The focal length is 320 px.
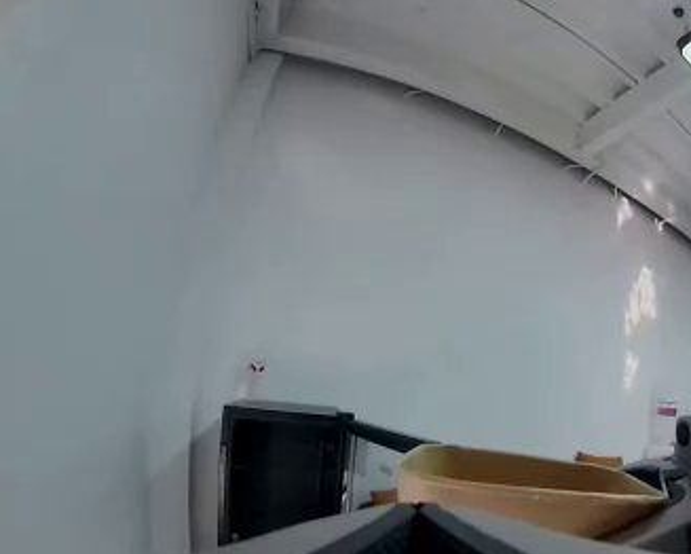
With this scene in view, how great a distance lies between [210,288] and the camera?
4.300 feet

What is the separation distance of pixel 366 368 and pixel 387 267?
18.74 inches

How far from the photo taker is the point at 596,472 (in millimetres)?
172

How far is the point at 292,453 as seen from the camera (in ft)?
3.44

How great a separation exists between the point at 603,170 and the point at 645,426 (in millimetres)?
1922

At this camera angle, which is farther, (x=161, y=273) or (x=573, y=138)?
(x=573, y=138)

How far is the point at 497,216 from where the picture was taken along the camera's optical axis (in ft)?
5.54

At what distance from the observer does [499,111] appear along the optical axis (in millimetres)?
1731

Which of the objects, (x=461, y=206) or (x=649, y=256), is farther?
(x=649, y=256)

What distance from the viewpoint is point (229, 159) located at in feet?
4.79

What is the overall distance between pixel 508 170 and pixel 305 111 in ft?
3.96

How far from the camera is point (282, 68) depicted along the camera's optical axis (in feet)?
5.67

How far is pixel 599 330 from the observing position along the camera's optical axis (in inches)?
63.62

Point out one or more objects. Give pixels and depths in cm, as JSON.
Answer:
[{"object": "fridge", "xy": [282, 468], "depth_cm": 102.7}]

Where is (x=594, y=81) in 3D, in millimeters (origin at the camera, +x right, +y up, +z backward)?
(1389, 1269, -1483)

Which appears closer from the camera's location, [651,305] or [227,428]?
[227,428]

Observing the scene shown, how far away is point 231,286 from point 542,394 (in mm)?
1633

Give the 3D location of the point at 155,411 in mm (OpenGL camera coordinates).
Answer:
(-739, -467, -1083)
